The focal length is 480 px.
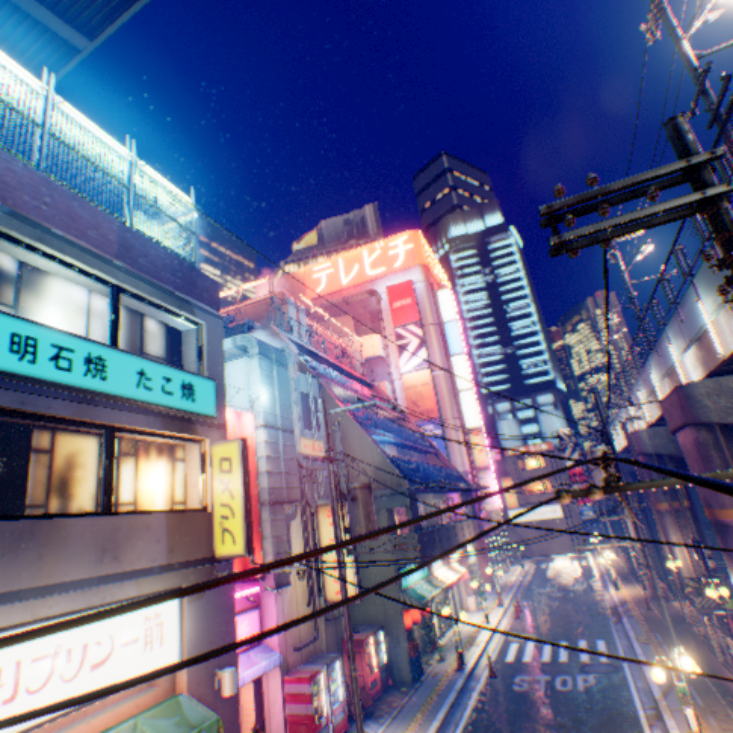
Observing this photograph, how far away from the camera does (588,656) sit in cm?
2150

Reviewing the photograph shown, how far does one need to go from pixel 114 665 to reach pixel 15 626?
198 centimetres

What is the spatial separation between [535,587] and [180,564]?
36377 mm

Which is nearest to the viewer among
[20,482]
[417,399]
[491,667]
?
[20,482]

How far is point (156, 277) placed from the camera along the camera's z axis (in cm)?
1071

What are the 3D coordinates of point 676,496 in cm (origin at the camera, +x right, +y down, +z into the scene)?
(1731, 723, 2925)

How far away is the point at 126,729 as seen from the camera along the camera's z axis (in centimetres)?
777

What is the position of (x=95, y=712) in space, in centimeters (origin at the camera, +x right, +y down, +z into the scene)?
(-442, 560, 782)

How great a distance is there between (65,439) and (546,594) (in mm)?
35762

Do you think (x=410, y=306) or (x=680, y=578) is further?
(x=410, y=306)

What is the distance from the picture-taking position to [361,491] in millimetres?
14522

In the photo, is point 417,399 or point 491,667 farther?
point 417,399

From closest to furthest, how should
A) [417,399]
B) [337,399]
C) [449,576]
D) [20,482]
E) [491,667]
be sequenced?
[20,482]
[491,667]
[337,399]
[449,576]
[417,399]

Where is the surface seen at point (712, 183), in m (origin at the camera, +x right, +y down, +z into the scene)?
(3.67, -1.97, 5.38)

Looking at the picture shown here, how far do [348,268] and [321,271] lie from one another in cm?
320

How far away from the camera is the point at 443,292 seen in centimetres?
4799

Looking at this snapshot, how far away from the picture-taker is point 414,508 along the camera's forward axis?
22.2m

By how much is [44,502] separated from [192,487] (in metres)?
3.64

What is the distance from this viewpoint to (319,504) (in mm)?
18700

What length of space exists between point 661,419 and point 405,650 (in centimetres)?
1839

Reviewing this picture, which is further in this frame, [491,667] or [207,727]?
[491,667]

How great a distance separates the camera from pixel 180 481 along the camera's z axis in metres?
11.0

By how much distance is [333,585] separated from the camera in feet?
58.5
